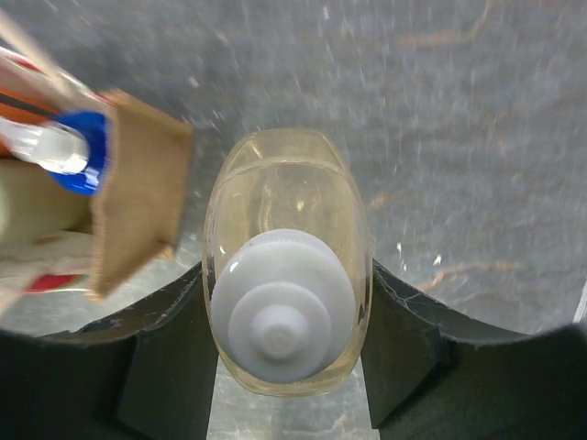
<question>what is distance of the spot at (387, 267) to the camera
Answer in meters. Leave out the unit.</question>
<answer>0.397</answer>
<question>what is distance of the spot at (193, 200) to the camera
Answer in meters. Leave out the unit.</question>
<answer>0.373</answer>
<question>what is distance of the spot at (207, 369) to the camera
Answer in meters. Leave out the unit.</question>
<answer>0.111</answer>
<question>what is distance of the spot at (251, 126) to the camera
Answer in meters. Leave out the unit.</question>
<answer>0.369</answer>
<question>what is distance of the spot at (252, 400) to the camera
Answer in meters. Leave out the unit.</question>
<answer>0.403</answer>
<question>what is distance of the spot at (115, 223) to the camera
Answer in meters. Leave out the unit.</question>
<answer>0.237</answer>
